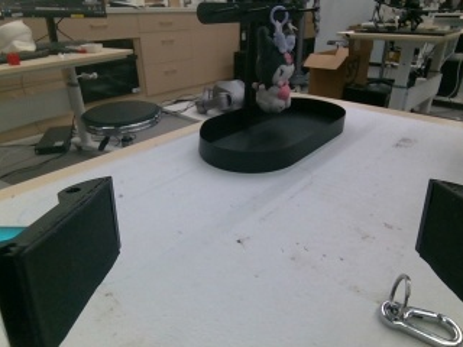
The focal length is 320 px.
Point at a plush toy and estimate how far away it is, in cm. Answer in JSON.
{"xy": [275, 68], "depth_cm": 48.7}
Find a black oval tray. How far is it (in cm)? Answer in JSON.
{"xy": [259, 142], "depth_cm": 48.8}
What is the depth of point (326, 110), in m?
0.589
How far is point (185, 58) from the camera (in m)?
3.068
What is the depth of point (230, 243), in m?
0.281
